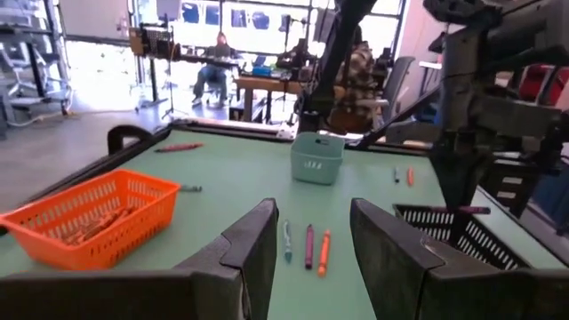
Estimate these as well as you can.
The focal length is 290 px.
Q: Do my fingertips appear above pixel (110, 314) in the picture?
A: yes
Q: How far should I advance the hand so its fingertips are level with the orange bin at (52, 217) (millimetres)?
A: 218 millimetres
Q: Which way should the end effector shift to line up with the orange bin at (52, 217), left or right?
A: left
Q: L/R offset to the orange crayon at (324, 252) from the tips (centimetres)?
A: right: 4.0 centimetres
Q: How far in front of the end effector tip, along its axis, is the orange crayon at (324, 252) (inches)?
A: 9.1 inches
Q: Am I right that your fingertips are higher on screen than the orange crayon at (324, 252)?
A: yes
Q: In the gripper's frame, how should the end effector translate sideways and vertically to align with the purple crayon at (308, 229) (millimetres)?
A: right: 22 millimetres, down: 191 millimetres
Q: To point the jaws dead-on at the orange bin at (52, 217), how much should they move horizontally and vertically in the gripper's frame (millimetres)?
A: left: 310 millimetres, down: 133 millimetres
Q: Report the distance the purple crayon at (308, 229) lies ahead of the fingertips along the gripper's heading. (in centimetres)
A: 28.2 centimetres
